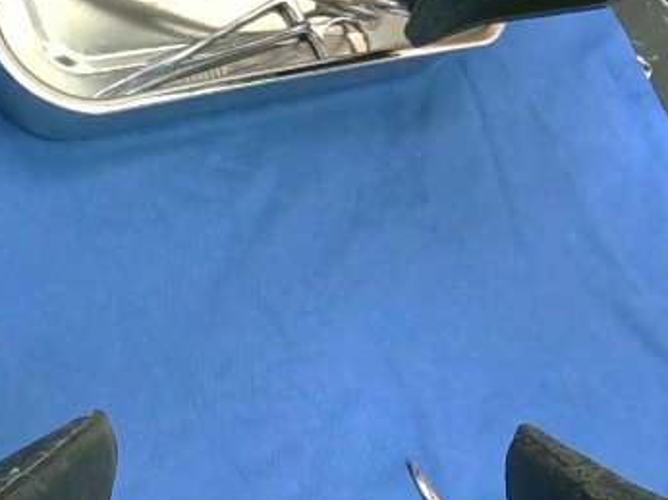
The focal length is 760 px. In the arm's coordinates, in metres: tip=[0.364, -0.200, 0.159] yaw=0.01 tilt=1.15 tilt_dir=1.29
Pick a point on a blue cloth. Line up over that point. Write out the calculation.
Blue cloth: pixel (304, 294)
Spot straight below the gripper: (95, 465)
Offset right in the picture ~ 0.083 m
Offset up in the picture ~ 0.073 m
Picture right, in the arm's axes = (cos(yaw), sin(yaw)) = (cos(0.01), sin(0.01)) = (1.000, 0.010)
Picture up, in the arm's axes = (-sin(yaw), cos(yaw)) = (-0.010, 1.000)
Move = offset right * picture right + offset up * picture up = 0.083 * (1.000, 0.010) + 0.073 * (-0.010, 1.000) = (0.082, 0.074) m
New position = tip + move = (0.364, -0.200) + (0.082, 0.074) = (0.446, -0.126) m
Distance to move = sqrt(0.082**2 + 0.074**2) = 0.110 m
Lined up already (within 0.02 m)? 0.110 >= 0.02, so no
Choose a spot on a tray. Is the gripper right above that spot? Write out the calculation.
Tray: pixel (68, 12)
Spot straight below the gripper: (95, 465)
Offset right in the picture ~ -0.022 m
Offset up in the picture ~ 0.168 m
Picture right, in the arm's axes = (cos(yaw), sin(yaw)) = (cos(0.01), sin(0.01)) = (1.000, 0.010)
Picture up, in the arm's axes = (-sin(yaw), cos(yaw)) = (-0.010, 1.000)
Move = offset right * picture right + offset up * picture up = -0.022 * (1.000, 0.010) + 0.168 * (-0.010, 1.000) = (-0.024, 0.168) m
New position = tip + move = (0.364, -0.200) + (-0.024, 0.168) = (0.340, -0.032) m
Distance to move = sqrt((-0.024)**2 + 0.168**2) = 0.170 m
Lined up (within 0.02 m)? 0.170 >= 0.02, so no
